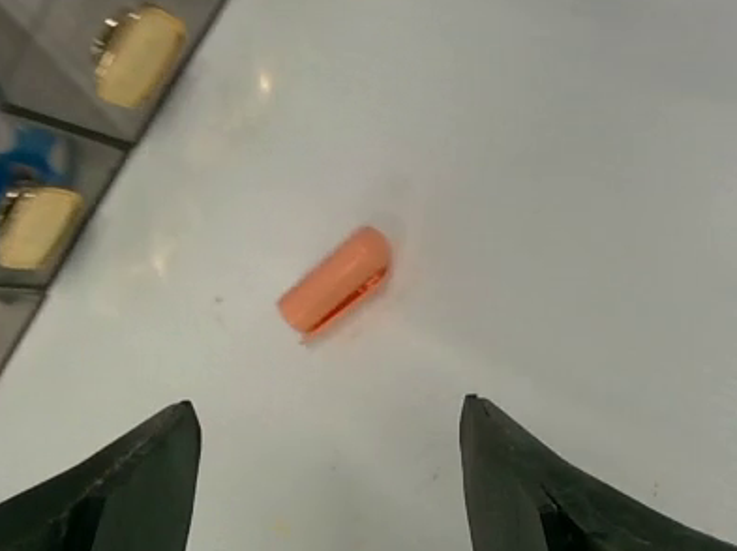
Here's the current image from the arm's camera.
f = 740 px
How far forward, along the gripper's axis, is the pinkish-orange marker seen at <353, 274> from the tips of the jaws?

The pinkish-orange marker seen at <353, 274> is 0.086 m ahead.

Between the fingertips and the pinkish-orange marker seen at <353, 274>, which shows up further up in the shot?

In the shot, the pinkish-orange marker seen at <353, 274> appears further up.

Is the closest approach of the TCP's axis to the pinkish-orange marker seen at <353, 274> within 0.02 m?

no

